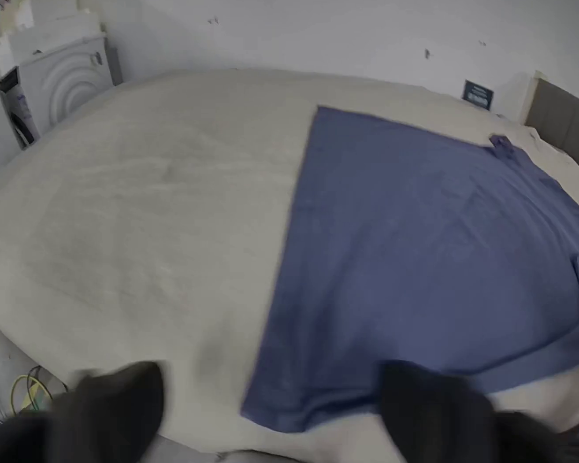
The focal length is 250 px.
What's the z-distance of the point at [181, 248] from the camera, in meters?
The depth is 0.224 meters.

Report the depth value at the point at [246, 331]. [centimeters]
Approximately 17.6 centimeters.

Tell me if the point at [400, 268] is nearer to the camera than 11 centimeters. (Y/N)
N.

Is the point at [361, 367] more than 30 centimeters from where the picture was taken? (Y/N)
N.

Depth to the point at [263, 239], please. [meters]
0.236 meters.

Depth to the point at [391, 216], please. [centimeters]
The camera is 26.9 centimeters from the point at [391, 216].

